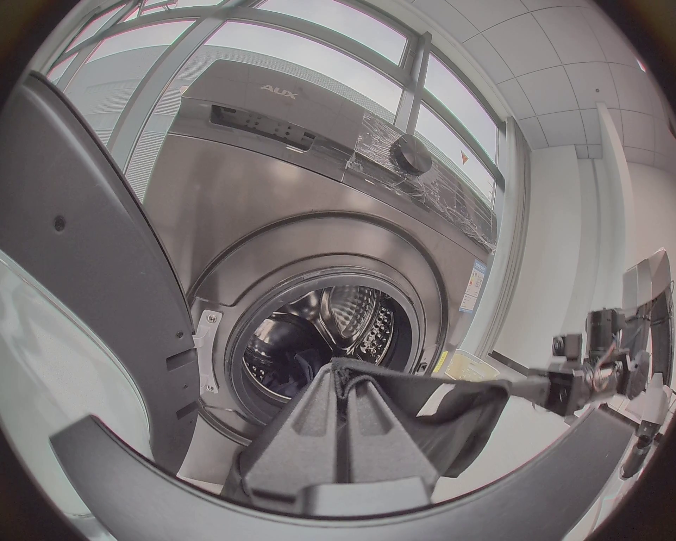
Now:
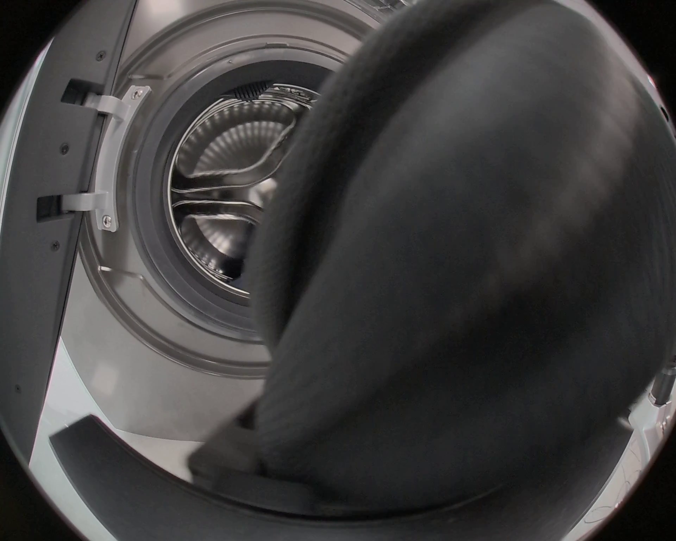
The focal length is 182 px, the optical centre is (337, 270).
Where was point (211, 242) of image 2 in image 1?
[259, 338]
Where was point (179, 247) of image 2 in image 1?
[252, 382]
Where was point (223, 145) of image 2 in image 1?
hidden
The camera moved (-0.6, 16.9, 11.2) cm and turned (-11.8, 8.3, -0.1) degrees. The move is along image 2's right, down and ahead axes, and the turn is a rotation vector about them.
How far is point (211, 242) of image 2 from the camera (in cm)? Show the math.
Same point in image 1: (259, 338)
Lens distortion: too large to triangulate
Estimated depth ≈ 38.4 cm
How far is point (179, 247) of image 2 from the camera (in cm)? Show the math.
Same point in image 1: (252, 382)
Lens distortion: too large to triangulate
Estimated depth ≈ 17.3 cm
